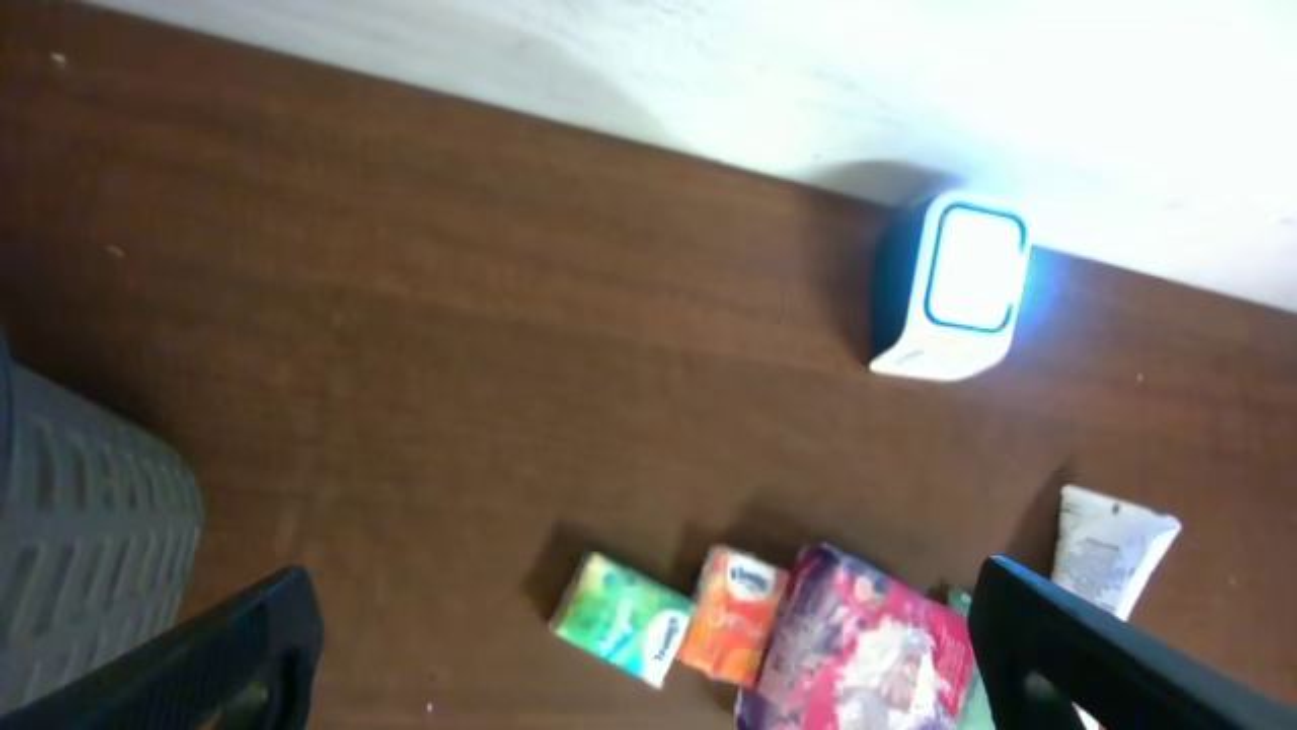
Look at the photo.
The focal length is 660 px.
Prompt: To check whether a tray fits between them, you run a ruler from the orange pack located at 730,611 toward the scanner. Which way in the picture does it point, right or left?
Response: right

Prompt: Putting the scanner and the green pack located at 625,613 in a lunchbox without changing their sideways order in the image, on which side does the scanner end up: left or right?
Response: right

